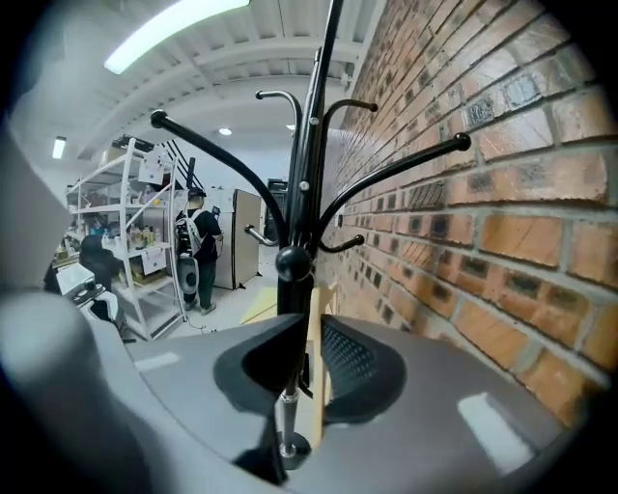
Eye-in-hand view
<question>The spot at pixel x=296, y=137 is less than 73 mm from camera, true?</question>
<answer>No.</answer>
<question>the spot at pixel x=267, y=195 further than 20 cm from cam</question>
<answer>No.</answer>
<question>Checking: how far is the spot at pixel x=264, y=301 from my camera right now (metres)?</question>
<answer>1.109 m.</answer>
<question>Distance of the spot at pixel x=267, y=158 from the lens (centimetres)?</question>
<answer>428.4 cm.</answer>
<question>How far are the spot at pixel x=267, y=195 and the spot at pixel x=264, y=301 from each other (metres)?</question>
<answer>1.132 m.</answer>
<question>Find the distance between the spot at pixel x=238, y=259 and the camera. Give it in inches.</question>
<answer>97.3 in.</answer>
